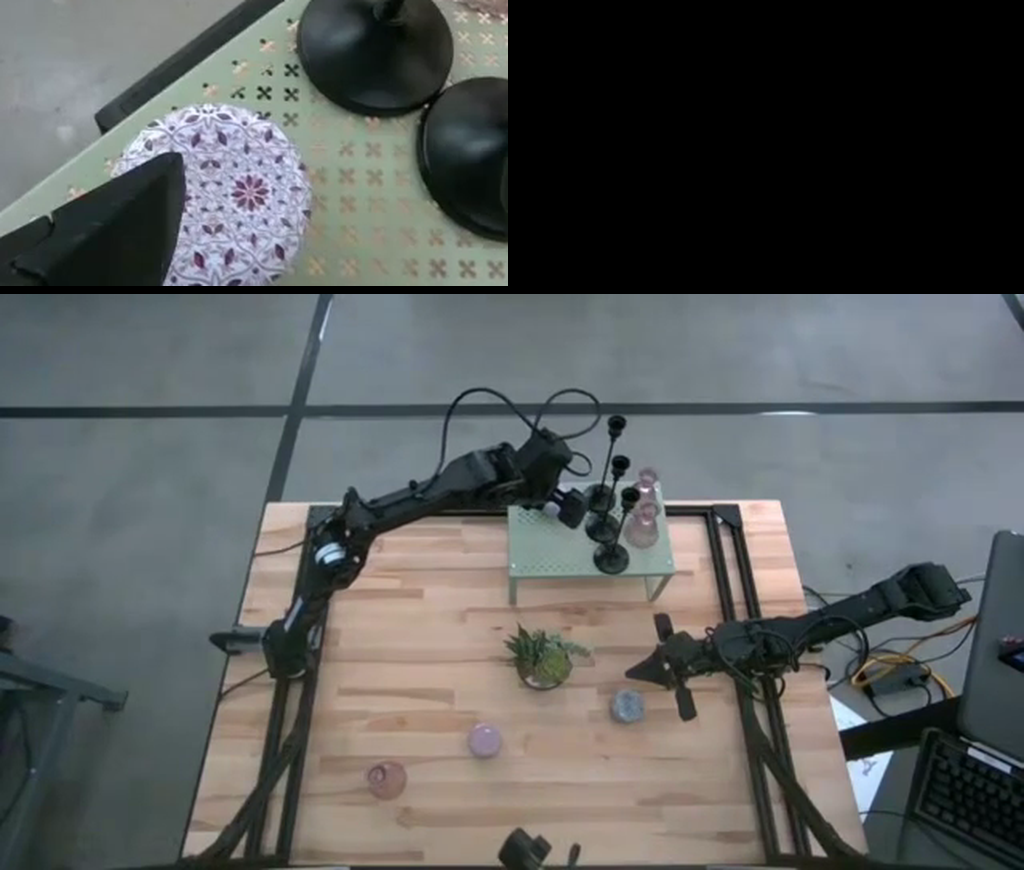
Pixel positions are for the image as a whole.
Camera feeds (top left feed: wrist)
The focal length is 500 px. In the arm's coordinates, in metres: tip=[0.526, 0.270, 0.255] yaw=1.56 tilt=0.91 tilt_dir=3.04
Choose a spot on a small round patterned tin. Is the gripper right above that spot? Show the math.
Small round patterned tin: at (221, 206)
Spot straight below the gripper: (299, 265)
Error right in the picture: about -0.028 m
Error up in the picture: about 0.008 m
Picture right, in the arm's axes = (cos(yaw), sin(yaw)) = (cos(1.56), sin(1.56)) = (0.011, 1.000)
Picture up, in the arm's axes = (-sin(yaw), cos(yaw)) = (-1.000, 0.011)
Move = error right * picture right + error up * picture up = -0.028 * (0.011, 1.000) + 0.008 * (-1.000, 0.011) = (-0.008, -0.028) m
Target = tip + move = (0.526, 0.270) + (-0.008, -0.028) = (0.518, 0.242) m
Length of the move = sqrt((-0.008)^2 + (-0.028)^2) = 0.029 m
Lined up (within 0.02 m)? 0.029 >= 0.02, so no
